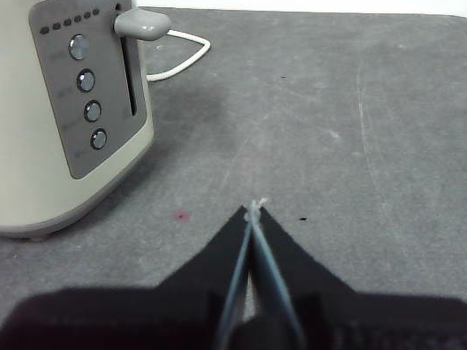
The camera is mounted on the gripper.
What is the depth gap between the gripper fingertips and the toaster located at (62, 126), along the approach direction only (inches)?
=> 3.9
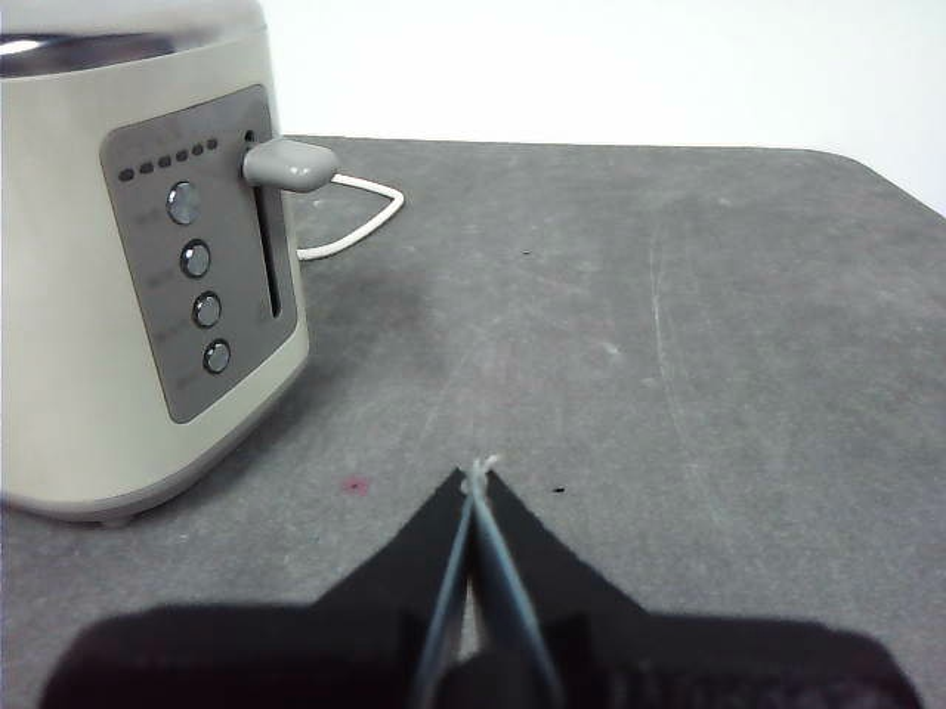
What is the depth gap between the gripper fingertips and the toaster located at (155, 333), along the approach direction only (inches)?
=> 3.9
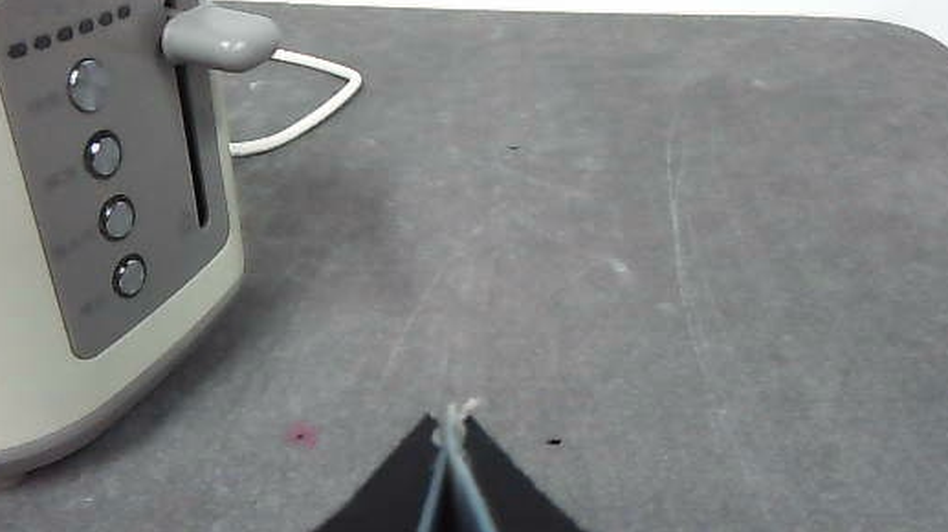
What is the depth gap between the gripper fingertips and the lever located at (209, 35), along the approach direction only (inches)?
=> 5.3
